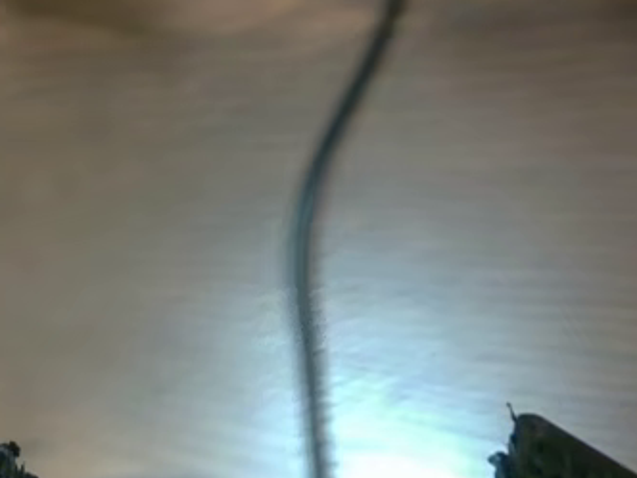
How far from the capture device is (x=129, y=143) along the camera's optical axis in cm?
24.5

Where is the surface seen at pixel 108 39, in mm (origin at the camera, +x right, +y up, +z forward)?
(-82, 78, 238)

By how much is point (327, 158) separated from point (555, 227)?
7.6cm

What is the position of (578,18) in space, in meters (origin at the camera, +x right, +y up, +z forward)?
(0.074, 0.063, 0.189)

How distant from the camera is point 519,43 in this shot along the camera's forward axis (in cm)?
19.5

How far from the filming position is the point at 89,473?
0.933 feet

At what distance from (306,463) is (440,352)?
7.3 centimetres

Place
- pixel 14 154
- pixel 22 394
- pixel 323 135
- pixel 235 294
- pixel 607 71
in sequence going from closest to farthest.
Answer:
1. pixel 607 71
2. pixel 323 135
3. pixel 235 294
4. pixel 14 154
5. pixel 22 394

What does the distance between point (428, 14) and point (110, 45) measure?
0.398ft

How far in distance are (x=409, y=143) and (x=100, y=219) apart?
0.132 m

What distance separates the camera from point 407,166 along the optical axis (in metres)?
0.212

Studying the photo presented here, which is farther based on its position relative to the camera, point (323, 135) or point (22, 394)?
point (22, 394)

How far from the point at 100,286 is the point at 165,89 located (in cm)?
9.0

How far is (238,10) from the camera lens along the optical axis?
220mm

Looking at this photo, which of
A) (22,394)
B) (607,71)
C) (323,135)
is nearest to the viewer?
(607,71)

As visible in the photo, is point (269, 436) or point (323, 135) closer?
point (323, 135)

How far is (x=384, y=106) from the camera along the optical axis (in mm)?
211

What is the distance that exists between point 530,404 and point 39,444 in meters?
0.227

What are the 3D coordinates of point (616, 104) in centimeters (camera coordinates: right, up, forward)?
(8.5, 3.8, 19.0)

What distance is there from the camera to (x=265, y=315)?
0.239 meters

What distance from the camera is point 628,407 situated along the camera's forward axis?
20.5cm

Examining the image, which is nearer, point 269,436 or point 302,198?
point 302,198

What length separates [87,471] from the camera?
0.285m
